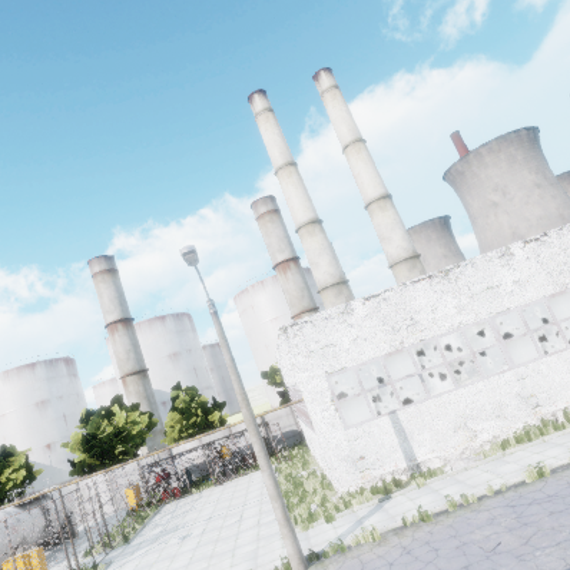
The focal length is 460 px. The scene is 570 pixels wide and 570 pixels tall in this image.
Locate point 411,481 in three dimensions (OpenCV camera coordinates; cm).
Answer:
(491, 779, 1833)

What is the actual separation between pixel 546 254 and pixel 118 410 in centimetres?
3846

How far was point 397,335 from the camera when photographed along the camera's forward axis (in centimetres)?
2126

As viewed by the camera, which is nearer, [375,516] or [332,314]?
[375,516]

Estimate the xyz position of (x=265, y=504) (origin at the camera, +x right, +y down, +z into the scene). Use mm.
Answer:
(-1092, 11481, 23635)

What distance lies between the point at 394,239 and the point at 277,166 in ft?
42.7

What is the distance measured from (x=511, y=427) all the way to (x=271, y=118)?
35.1 meters

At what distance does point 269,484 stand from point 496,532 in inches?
250

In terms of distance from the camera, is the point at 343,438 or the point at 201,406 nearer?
the point at 343,438

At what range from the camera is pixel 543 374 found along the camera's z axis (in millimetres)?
21107

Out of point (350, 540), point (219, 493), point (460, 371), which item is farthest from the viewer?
point (460, 371)

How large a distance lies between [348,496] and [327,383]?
473 centimetres

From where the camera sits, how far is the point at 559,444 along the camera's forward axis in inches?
701

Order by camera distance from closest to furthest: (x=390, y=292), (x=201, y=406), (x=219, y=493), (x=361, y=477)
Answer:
(x=361, y=477) → (x=390, y=292) → (x=219, y=493) → (x=201, y=406)

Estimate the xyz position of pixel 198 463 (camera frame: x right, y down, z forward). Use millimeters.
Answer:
(-7882, 15996, 40207)

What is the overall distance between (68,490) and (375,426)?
2694 centimetres

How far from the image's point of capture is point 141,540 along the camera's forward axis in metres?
25.1

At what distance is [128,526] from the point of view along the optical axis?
2866cm

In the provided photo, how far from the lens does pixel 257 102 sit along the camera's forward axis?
45.4 meters

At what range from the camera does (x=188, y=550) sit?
65.9 ft

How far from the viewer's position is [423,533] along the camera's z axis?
45.5ft

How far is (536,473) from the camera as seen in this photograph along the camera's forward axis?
49.7 feet

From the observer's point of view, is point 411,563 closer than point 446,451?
Yes
